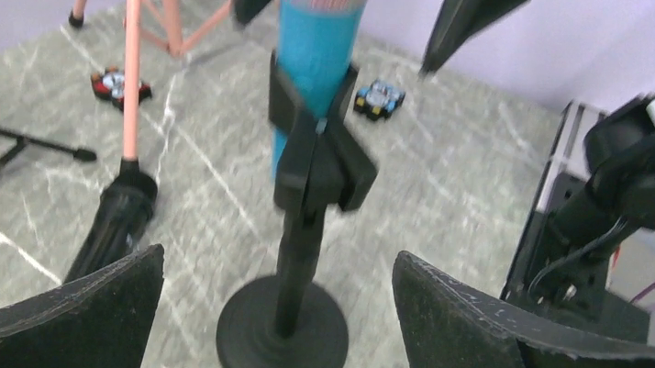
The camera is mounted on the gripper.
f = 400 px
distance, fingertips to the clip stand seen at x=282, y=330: 18 centimetres
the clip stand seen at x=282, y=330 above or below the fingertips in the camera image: below
